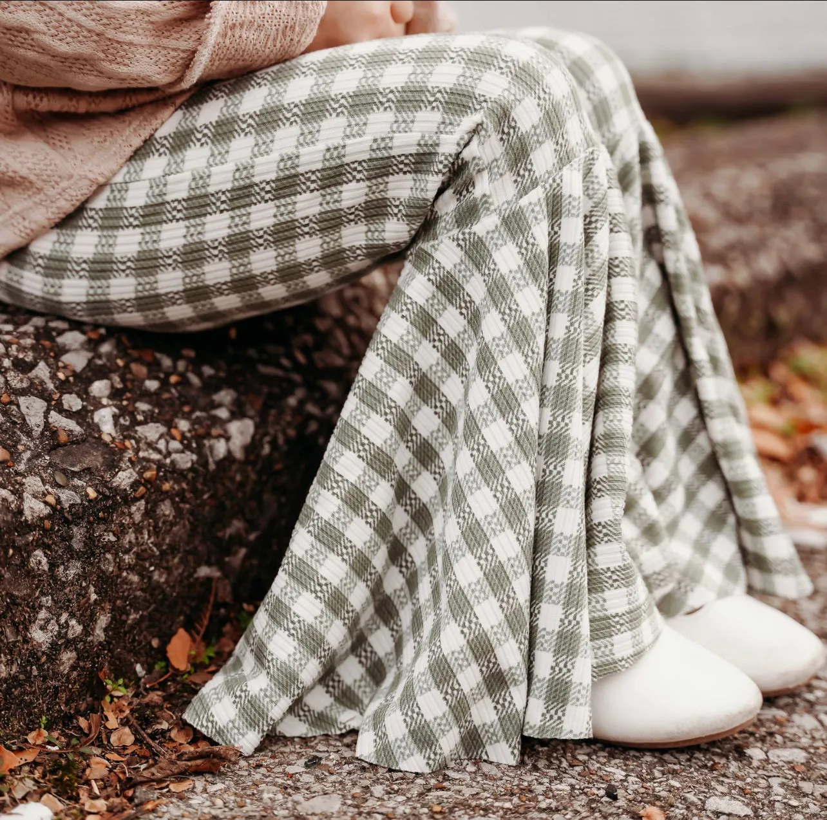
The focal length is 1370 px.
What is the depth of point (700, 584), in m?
1.101
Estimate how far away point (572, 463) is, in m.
0.956
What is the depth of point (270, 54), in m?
0.991
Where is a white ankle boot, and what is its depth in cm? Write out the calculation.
Pixel: (672, 698)
Endpoints: (591, 707), (757, 688)
Size in the image = √((757 - 591)² + (707 - 688)²) = 167 px
True size ≈ 12.0 cm
Depth = focal length × true size / size in the image = 1370 × 12.0 / 167 = 98.4 cm
